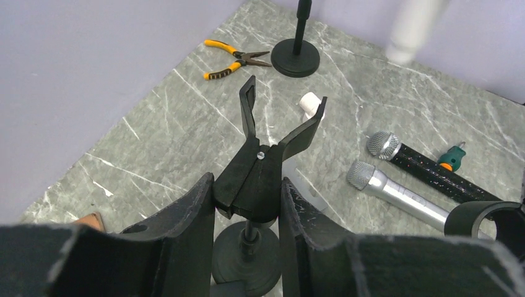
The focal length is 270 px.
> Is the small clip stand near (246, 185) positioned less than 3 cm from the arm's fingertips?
yes
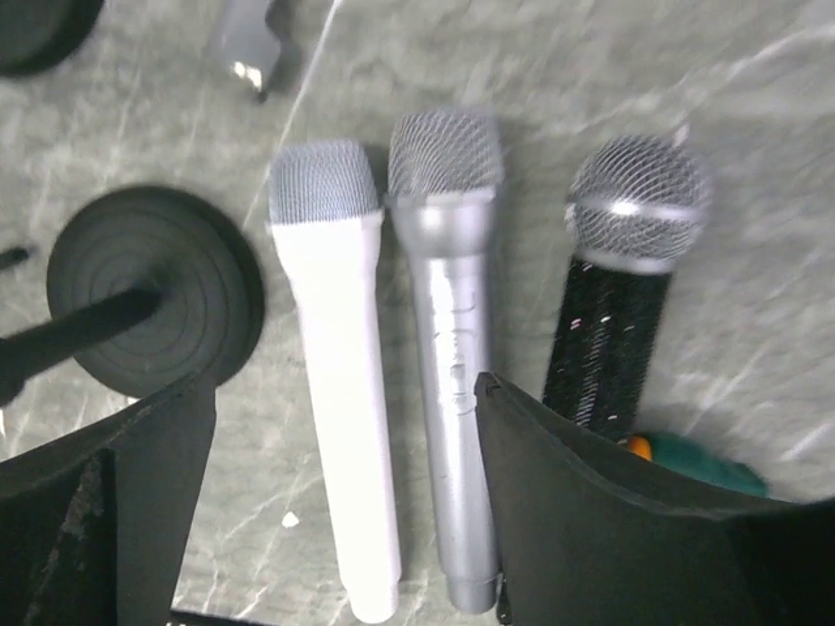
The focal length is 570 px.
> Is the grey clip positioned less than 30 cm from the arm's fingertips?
yes
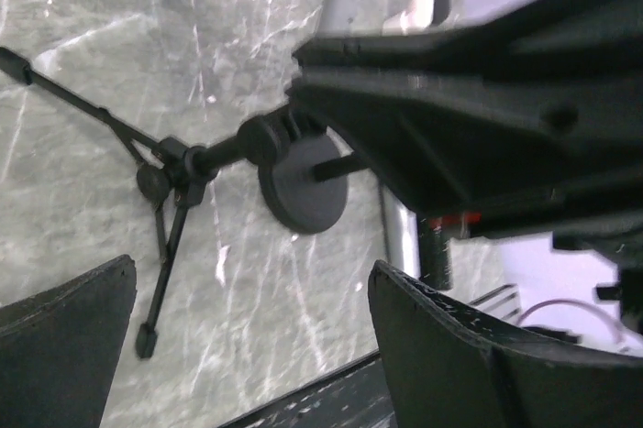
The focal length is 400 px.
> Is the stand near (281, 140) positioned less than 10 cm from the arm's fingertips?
yes
